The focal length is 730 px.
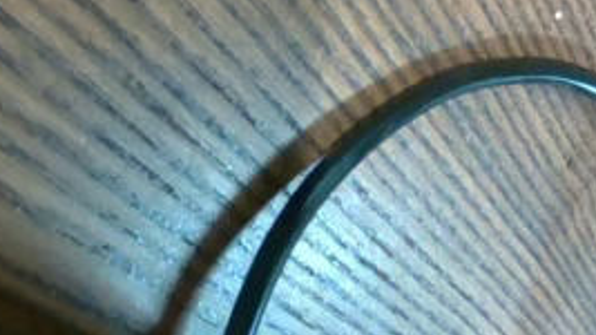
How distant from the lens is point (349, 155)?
9.0 centimetres

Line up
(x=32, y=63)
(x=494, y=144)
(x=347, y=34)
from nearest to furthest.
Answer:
(x=32, y=63), (x=347, y=34), (x=494, y=144)

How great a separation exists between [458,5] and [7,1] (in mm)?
55

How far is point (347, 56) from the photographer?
0.280ft

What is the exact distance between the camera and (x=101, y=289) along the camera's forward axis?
77 millimetres

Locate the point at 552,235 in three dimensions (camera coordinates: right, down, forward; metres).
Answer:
(0.044, 0.012, 0.130)

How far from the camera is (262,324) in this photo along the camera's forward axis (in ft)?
0.310

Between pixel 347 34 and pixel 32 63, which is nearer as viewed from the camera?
pixel 32 63

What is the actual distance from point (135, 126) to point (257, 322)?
0.032m

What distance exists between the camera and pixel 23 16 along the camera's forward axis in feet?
0.200

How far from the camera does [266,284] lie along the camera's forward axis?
0.291 feet

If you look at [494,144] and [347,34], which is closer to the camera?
[347,34]

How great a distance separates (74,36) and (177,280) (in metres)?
0.032

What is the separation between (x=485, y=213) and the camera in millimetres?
116

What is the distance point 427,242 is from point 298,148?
1.28 inches

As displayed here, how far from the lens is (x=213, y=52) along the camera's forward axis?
0.074 meters

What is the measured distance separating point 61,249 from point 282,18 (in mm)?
33

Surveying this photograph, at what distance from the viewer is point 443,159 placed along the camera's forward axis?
10.4 centimetres

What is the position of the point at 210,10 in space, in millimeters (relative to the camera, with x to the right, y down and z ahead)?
(-9, -15, 72)

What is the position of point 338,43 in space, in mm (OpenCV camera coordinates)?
(4, -14, 84)

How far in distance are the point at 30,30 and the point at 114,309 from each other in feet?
0.109

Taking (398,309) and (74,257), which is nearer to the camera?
(74,257)

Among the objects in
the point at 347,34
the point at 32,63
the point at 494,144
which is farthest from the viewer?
the point at 494,144
